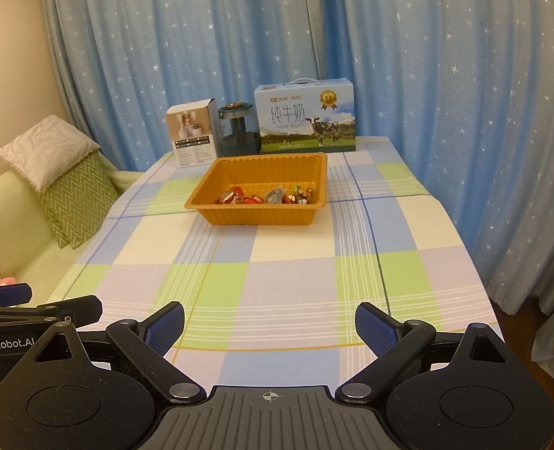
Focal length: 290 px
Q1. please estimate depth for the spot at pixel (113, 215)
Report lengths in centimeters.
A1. About 70.2 centimeters

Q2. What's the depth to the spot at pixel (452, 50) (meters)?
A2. About 0.682 meters

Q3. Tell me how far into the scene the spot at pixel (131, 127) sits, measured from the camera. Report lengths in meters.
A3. About 1.360 meters

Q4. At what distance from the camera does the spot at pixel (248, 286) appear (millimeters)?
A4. About 457 millimeters

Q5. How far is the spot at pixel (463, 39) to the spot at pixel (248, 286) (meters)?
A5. About 0.942 meters

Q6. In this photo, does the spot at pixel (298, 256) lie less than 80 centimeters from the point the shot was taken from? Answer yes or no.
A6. Yes

